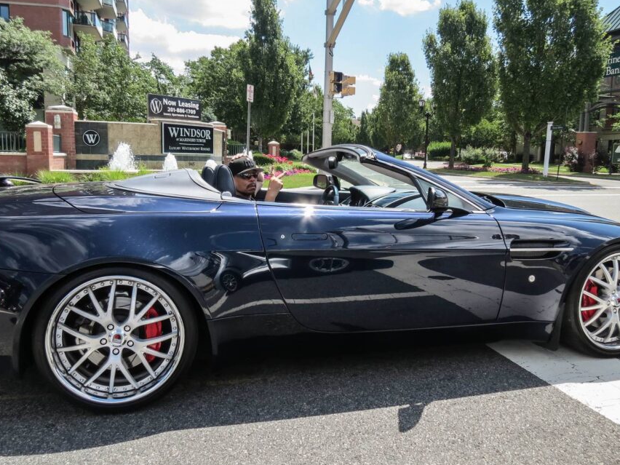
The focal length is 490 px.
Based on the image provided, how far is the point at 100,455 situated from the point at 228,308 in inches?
32.8

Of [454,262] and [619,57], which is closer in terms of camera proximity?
[454,262]

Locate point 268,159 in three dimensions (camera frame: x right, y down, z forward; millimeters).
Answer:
(-2336, -4107, 27495)

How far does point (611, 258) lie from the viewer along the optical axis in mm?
3069

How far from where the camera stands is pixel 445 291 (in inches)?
110

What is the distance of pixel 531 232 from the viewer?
292 cm

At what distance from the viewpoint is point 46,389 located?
2.62 m

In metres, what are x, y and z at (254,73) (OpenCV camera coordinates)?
(-3.86, -11.01, 34.12)

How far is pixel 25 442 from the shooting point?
214 centimetres

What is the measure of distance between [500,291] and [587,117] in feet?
132

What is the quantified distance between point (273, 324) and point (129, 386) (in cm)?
75

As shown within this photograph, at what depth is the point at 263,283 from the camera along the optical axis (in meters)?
2.51

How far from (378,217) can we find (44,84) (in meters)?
28.3

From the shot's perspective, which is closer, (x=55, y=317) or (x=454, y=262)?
(x=55, y=317)

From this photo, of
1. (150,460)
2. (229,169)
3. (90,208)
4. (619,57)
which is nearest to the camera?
(150,460)

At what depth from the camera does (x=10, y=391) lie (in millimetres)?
2571

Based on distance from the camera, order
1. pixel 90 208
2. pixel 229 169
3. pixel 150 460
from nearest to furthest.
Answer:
pixel 150 460, pixel 90 208, pixel 229 169

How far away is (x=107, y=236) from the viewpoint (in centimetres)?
234

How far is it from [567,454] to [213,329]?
5.59ft

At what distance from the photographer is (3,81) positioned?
2457cm

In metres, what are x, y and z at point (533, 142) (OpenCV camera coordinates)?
(19.47, -7.86, 42.87)

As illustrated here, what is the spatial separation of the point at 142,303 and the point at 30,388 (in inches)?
32.7

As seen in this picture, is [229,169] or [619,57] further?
[619,57]
